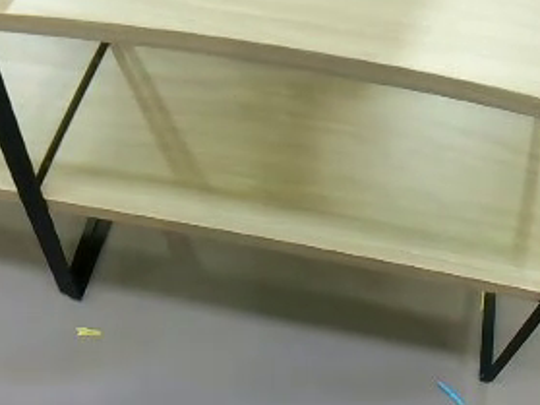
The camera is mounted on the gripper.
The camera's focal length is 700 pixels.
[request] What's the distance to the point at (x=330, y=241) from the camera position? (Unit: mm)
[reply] The point at (x=330, y=241) sits about 506mm away.
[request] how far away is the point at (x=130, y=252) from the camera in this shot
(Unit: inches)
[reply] The camera is 26.7in from the point at (x=130, y=252).
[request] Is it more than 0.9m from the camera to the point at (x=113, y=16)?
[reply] no
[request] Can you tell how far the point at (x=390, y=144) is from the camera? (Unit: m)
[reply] 0.564m or so.
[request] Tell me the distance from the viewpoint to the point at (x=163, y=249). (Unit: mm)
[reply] Its depth is about 681mm.
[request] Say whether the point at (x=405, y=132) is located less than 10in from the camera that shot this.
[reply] no
